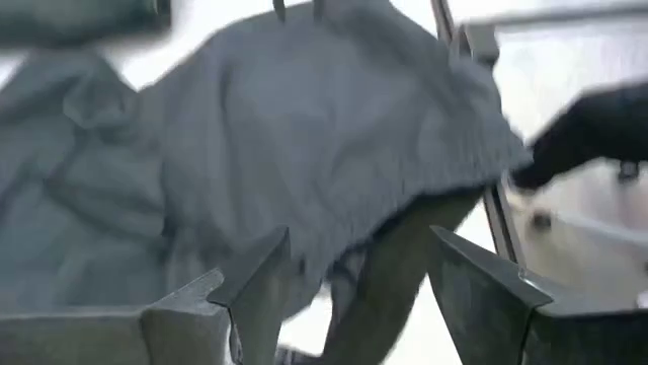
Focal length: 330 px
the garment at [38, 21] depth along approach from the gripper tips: 27.8 centimetres
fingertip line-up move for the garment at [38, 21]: 31.1 centimetres left, 10.0 centimetres up
